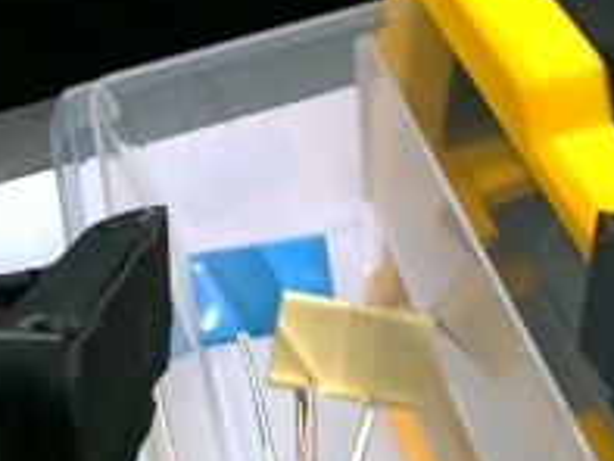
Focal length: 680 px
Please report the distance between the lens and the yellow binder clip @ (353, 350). Estimated at 0.189 m.
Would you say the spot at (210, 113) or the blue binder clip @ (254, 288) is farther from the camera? the blue binder clip @ (254, 288)
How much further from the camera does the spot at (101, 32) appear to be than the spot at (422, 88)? The gap is 0.964 m.
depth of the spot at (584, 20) 0.130 m.
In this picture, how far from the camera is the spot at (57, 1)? Roughly 1.071 m from the viewpoint.
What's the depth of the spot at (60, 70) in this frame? 1.206 m.
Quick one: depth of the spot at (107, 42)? 1.179 m, roughly.
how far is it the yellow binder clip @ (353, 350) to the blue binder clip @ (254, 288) Close to 0.035 m.
